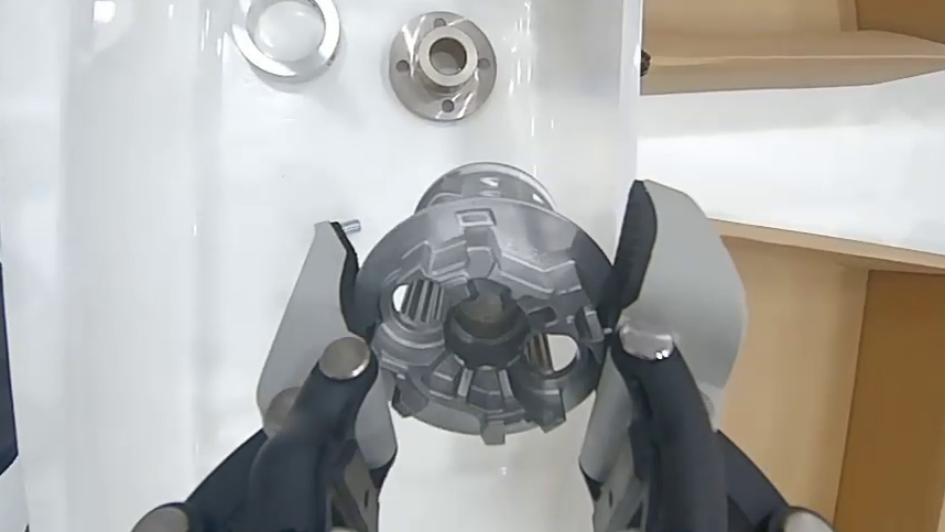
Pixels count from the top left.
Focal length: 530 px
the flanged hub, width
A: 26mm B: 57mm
B
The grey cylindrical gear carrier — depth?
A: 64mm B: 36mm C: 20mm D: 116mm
D
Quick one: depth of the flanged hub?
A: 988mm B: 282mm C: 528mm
B
